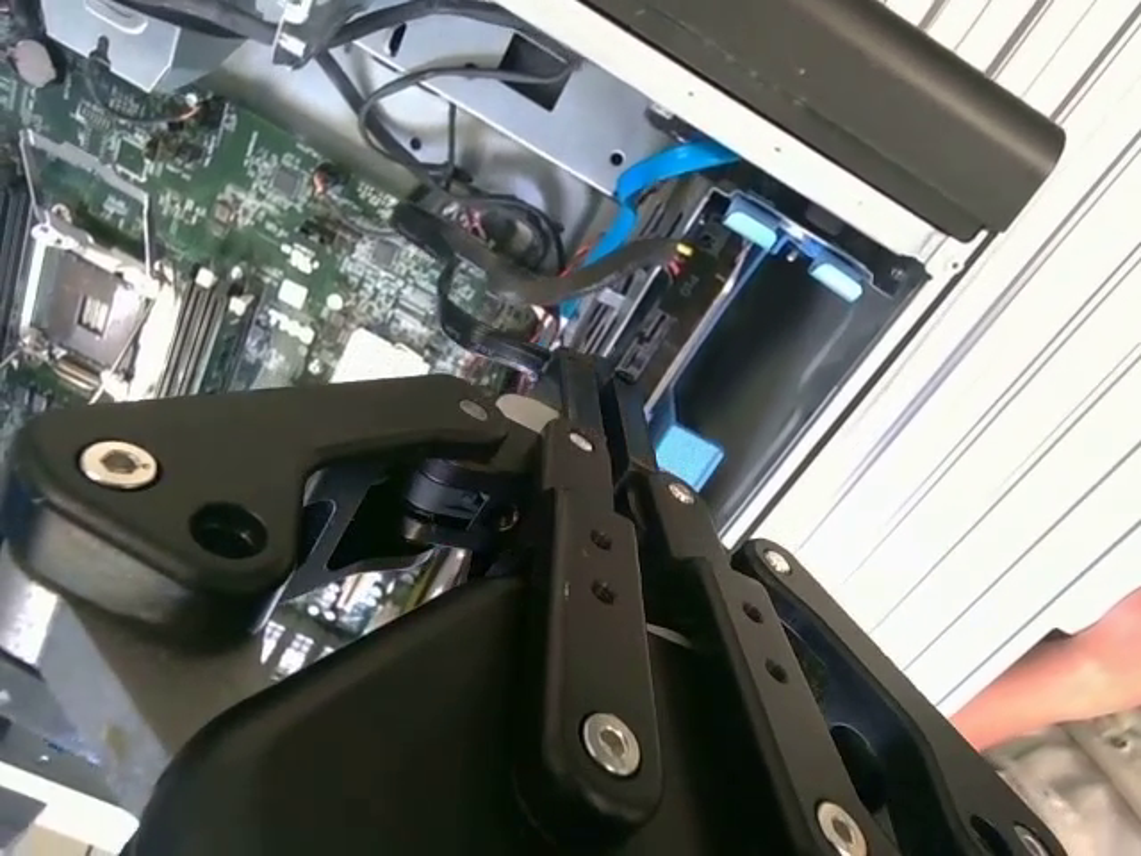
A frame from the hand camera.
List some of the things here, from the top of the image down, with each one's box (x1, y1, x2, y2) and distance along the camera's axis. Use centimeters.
1. black cable: [80, 39, 200, 127], 33.9 cm
2. green motherboard: [0, 62, 528, 394], 37.0 cm
3. black cable: [442, 187, 565, 271], 35.8 cm
4. black cable: [317, 193, 398, 239], 35.8 cm

